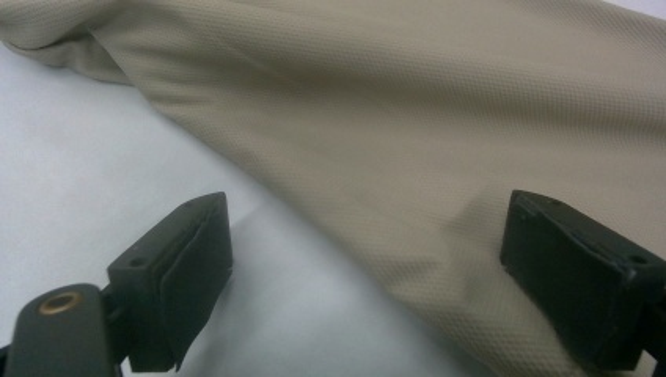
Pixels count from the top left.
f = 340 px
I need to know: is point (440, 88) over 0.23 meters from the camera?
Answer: no
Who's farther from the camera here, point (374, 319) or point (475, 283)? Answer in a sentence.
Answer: Point (374, 319) is more distant.
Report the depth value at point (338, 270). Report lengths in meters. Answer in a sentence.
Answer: The depth is 0.110 meters.
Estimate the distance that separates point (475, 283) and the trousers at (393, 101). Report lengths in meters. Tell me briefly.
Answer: Roughly 0.065 meters.
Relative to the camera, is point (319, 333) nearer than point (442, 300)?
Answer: no
